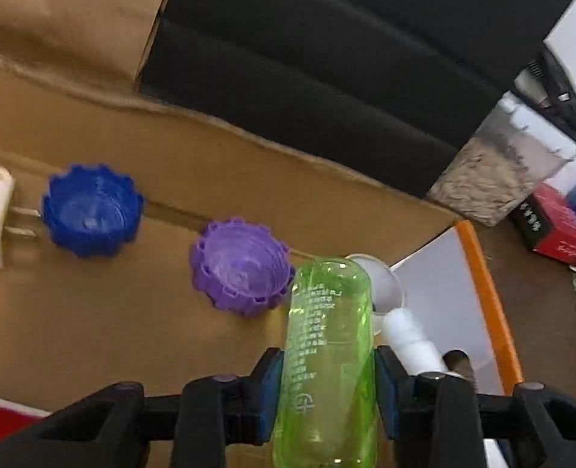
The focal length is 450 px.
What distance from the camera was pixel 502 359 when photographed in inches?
7.65

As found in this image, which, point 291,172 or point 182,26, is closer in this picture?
point 291,172

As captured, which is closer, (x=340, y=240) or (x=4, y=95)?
(x=4, y=95)

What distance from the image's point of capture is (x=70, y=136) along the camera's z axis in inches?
8.59

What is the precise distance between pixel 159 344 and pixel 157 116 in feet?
0.360

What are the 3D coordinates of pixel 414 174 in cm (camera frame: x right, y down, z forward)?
(10.5, -5.0, 36.3)

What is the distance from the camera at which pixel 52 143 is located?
0.723 ft

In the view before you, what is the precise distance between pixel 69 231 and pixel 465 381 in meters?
0.184

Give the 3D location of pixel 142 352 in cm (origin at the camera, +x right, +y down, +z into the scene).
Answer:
(-6.8, 5.4, 19.6)

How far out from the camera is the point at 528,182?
1.226 ft

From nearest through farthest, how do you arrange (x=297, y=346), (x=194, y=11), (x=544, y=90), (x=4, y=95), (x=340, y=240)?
(x=297, y=346), (x=4, y=95), (x=340, y=240), (x=194, y=11), (x=544, y=90)

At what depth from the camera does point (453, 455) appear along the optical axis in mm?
66

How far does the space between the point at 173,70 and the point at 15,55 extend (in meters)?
0.138

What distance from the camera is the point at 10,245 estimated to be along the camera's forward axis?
197 millimetres

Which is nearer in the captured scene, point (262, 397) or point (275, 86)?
point (262, 397)

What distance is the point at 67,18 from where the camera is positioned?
308 millimetres

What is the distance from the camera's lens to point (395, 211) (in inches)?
9.90

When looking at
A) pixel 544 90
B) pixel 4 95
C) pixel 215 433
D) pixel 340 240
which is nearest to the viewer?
pixel 215 433

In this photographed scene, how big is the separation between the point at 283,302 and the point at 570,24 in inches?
15.40

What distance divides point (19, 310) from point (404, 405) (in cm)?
17.2

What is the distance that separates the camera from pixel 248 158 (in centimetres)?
22.9

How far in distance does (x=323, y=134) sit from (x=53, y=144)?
7.93 inches

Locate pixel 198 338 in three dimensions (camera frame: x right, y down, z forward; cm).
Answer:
(-4.4, 5.1, 21.4)
